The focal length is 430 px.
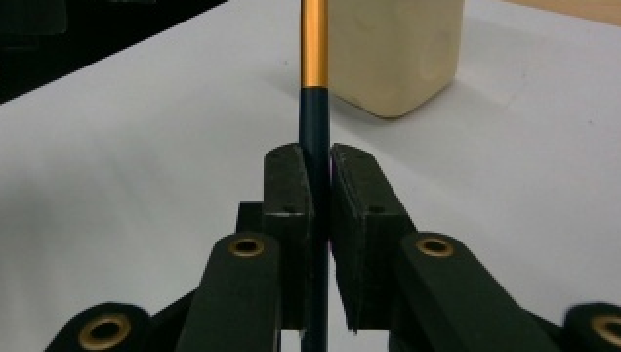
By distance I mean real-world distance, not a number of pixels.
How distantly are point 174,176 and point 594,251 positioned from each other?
0.815 ft

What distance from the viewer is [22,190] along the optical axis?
310 mm

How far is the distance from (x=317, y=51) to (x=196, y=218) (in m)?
0.198

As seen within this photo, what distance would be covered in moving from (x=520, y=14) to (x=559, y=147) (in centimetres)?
17.6

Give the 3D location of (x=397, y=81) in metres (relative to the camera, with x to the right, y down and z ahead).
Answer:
(0.056, -0.061, 0.276)

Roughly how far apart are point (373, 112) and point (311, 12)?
0.720 ft

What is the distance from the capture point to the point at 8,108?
0.406 meters

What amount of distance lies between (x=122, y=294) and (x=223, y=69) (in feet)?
0.770

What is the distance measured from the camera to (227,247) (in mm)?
66

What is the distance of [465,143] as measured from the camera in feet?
0.907

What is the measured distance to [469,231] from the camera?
0.756 ft

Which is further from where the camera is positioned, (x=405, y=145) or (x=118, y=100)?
(x=118, y=100)

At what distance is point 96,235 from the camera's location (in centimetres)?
26.6

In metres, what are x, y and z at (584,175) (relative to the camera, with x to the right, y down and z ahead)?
(0.152, -0.001, 0.245)

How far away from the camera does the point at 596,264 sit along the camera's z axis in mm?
208

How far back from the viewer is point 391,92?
0.924 feet

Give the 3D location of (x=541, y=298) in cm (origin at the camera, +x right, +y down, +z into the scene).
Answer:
(10.3, 5.5, 20.0)

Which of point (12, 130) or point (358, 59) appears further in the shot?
point (12, 130)

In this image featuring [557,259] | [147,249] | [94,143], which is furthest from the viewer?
[94,143]

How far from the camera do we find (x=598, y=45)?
0.330 metres

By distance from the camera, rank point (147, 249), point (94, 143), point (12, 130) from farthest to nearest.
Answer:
point (12, 130) → point (94, 143) → point (147, 249)

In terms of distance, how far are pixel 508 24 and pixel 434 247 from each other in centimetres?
36.5

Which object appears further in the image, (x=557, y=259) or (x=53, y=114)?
(x=53, y=114)
